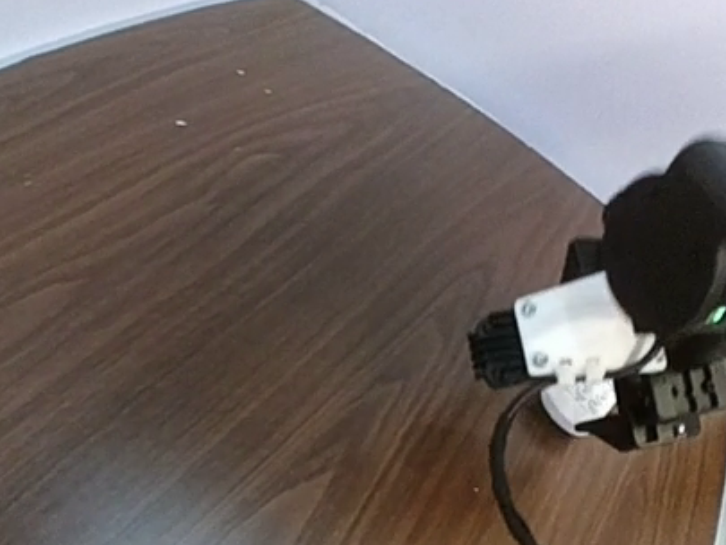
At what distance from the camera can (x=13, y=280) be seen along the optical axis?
1.050ft

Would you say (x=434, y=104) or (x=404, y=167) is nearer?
(x=404, y=167)

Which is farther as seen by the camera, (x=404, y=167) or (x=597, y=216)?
(x=597, y=216)

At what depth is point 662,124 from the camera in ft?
2.02

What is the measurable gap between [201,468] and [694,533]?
355mm

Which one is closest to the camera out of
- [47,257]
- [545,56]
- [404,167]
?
[47,257]

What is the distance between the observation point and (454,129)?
0.62m

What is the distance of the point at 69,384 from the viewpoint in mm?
291

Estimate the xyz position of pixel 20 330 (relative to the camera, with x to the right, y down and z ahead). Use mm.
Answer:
(-192, 28, 300)

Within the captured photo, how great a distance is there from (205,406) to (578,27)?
0.57 meters

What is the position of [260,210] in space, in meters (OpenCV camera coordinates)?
(-0.074, -0.045, 0.434)

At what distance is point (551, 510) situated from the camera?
0.35 m

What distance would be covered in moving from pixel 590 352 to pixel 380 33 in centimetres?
60.7

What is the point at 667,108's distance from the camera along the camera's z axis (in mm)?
605

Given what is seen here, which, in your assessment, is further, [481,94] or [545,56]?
[481,94]

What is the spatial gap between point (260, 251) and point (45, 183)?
0.529ft

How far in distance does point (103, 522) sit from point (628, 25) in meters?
0.67

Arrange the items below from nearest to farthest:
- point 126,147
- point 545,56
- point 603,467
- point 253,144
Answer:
point 603,467 → point 126,147 → point 253,144 → point 545,56

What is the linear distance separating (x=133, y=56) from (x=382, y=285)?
0.33 m

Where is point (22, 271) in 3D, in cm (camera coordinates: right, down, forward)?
(-20.6, -0.5, 32.6)

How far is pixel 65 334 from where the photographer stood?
0.31 metres

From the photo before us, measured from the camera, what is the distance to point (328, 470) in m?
0.31

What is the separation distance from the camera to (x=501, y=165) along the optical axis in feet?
1.99
